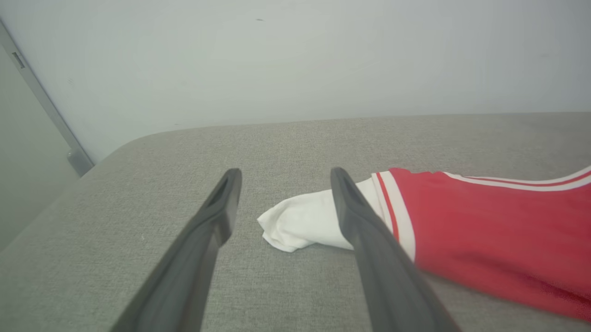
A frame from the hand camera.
pixel (245,27) distance from viewpoint - 19.0 inches
the grey post seen at (45,106) distance from viewpoint - 23.0 inches
pixel (517,293) distance from viewpoint - 5.6 inches
pixel (407,69) distance from viewpoint - 20.3 inches
pixel (169,203) distance from viewpoint - 10.2 inches
